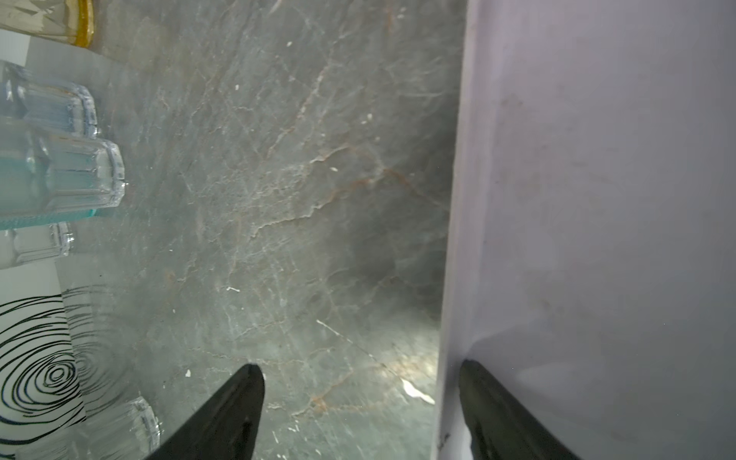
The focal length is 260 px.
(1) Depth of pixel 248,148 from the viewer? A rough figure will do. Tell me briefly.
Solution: Depth: 15 centimeters.
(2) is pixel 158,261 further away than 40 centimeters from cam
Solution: no
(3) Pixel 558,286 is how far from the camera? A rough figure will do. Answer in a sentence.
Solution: It's roughly 8 centimeters from the lens.
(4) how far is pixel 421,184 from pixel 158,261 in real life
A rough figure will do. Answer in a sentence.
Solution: It's about 26 centimeters.
